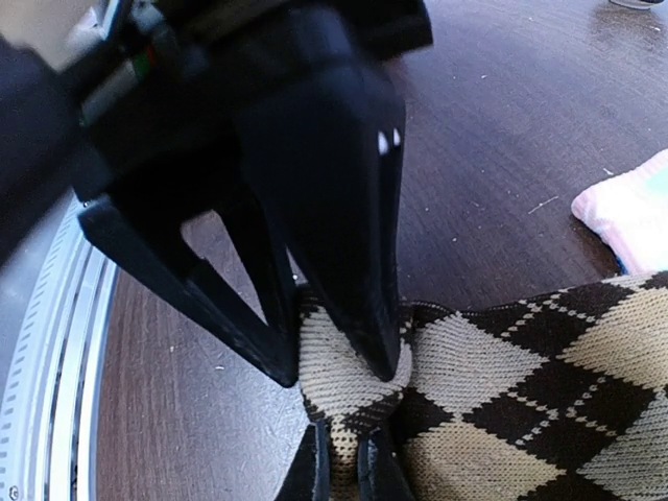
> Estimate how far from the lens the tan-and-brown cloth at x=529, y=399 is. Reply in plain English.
It's roughly 9.1 centimetres from the lens.
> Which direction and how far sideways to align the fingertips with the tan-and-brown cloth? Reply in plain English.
Best guess: 5.6 centimetres right.
